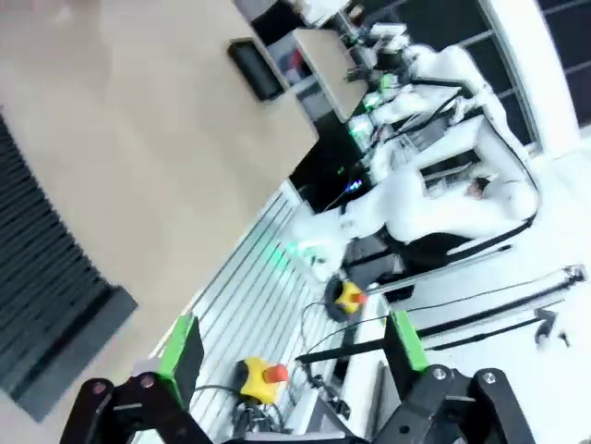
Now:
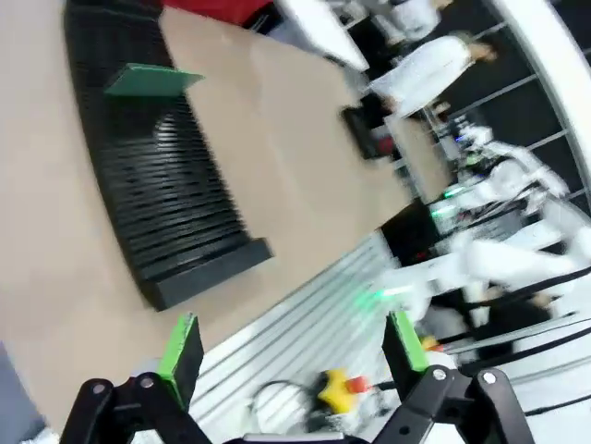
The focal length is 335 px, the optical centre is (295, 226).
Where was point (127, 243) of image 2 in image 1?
out of view
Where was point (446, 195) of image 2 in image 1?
[364, 106]
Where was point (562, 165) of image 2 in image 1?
[490, 64]
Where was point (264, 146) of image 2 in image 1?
[119, 135]
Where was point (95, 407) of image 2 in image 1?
on the gripper
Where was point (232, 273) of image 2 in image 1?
[93, 352]
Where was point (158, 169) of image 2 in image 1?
out of view
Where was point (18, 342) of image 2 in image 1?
out of view
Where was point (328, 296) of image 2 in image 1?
[237, 268]
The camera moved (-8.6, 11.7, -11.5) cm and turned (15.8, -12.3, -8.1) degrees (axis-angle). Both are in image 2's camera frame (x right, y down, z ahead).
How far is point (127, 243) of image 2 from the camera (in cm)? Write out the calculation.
In image 1: out of view, so can't triangulate
Estimated depth ≈ 31.7 cm
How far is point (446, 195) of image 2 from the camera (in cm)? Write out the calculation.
In image 1: (364, 106)
Lens distortion: too large to triangulate
Estimated depth ≈ 242.0 cm
